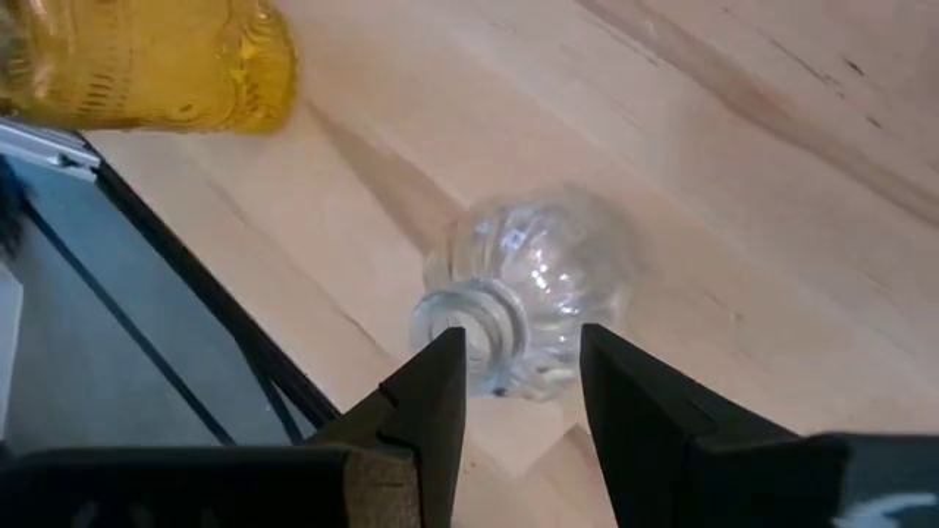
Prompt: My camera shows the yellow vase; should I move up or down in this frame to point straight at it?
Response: up

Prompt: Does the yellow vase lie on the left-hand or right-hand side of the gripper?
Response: left

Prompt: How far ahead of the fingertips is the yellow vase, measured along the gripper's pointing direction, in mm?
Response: 95

